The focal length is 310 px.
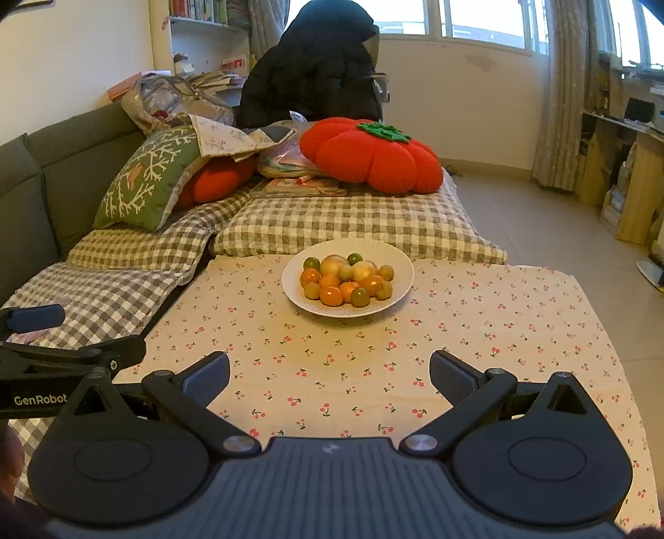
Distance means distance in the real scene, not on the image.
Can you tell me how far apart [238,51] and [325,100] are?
1.491 metres

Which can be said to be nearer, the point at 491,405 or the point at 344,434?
the point at 491,405

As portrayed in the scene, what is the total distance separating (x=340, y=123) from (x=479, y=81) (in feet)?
6.230

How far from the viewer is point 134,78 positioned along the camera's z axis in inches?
35.27

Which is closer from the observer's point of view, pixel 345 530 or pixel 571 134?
pixel 345 530

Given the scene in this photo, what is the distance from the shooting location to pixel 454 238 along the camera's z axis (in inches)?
22.49

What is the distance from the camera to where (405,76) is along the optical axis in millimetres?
1951

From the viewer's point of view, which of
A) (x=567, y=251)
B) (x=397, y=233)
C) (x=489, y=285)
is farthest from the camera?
(x=567, y=251)

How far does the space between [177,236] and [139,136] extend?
2.192 feet

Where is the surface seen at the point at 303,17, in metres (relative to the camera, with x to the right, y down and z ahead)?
(-0.129, -1.338, 1.128)

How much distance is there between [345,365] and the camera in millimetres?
402

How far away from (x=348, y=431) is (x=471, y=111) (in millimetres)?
2479

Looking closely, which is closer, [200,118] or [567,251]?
[200,118]

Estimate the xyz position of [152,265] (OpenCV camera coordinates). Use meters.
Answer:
(-0.391, -0.037, 0.601)

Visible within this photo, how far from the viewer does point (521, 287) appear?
49.6cm

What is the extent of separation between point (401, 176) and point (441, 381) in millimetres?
604

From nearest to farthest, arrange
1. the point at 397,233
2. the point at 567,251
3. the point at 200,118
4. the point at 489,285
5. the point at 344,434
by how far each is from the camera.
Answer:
the point at 344,434, the point at 489,285, the point at 397,233, the point at 200,118, the point at 567,251

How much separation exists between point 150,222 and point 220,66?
1979 mm

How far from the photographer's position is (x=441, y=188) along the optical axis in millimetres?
760

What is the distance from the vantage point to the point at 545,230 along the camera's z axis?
1.437 meters

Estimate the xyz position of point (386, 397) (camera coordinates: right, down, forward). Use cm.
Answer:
(6.9, 14.1, 35.3)

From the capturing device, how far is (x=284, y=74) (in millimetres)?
1159

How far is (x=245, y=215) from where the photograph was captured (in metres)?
0.666
